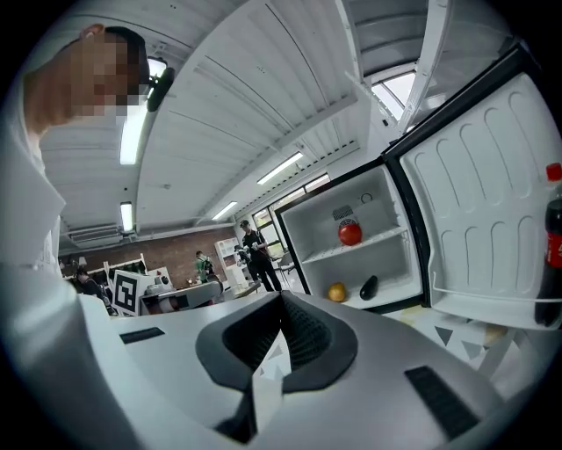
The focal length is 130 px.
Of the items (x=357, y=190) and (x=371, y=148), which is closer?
(x=357, y=190)

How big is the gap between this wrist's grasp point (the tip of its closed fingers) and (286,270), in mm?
3440

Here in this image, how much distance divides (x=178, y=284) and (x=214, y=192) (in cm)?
299.0

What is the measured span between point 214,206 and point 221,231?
163.1cm

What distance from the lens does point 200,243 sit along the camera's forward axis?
424.8 cm

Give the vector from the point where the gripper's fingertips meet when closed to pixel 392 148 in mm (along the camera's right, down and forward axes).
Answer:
(276, -235, 130)

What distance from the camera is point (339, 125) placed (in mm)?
2306

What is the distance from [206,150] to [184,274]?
3.71 metres

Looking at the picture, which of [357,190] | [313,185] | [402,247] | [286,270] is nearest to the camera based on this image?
[402,247]

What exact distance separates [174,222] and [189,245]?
90.8 cm

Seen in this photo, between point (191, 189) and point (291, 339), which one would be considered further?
point (191, 189)

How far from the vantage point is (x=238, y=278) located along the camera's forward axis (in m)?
4.38

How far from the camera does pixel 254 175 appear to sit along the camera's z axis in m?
3.15

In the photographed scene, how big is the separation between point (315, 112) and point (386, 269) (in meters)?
2.53

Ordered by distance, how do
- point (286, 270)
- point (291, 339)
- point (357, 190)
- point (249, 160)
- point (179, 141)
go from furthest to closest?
point (286, 270), point (249, 160), point (179, 141), point (357, 190), point (291, 339)

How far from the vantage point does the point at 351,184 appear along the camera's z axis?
37.9 cm

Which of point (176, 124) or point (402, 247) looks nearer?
point (402, 247)

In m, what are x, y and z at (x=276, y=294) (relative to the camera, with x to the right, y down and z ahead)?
(-0.004, 0.058, 0.103)

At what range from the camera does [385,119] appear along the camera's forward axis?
2.54 m

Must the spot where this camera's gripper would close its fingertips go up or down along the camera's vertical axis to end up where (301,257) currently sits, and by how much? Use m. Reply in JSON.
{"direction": "down", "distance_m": 0.070}

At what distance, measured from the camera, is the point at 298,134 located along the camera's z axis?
2.08 meters

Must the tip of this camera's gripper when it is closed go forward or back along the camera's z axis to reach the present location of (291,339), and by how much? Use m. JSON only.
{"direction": "back", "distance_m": 0.025}

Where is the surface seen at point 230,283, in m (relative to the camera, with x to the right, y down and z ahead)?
(-1.856, 2.155, 4.490)

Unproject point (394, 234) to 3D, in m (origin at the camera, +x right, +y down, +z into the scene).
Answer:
(0.331, 0.027, 0.317)

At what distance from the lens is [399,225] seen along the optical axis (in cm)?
34.4

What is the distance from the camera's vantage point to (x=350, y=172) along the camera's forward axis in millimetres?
352

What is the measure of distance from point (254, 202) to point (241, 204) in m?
0.48
